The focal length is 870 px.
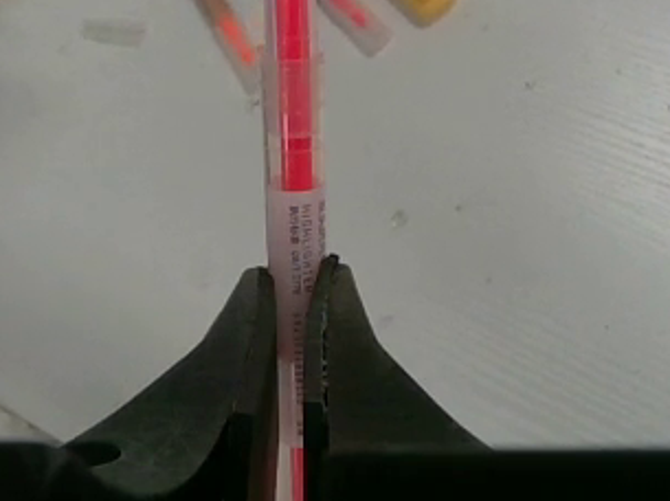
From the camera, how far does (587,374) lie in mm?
362

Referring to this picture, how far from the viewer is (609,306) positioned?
1.192ft

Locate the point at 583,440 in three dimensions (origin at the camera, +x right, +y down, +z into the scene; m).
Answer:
(0.101, 0.076, 0.359)

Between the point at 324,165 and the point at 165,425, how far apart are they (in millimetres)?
319

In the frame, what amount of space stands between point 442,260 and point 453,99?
7.3 cm

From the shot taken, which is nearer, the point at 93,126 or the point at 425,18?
the point at 425,18

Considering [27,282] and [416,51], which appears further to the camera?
[27,282]

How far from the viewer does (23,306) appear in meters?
0.420

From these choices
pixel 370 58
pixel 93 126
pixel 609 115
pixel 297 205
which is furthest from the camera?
pixel 93 126

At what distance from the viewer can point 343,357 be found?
0.334 ft

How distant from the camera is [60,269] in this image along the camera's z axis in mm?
419

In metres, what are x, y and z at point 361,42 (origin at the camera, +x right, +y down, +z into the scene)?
(0.012, -0.097, 0.399)

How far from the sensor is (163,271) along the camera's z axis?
16.04 inches

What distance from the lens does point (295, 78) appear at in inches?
5.02

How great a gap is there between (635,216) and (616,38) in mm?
80

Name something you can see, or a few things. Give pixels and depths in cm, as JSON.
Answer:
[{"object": "red pen", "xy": [293, 67], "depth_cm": 12.7}]

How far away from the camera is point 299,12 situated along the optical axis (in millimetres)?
124

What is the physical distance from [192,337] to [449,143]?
0.477ft
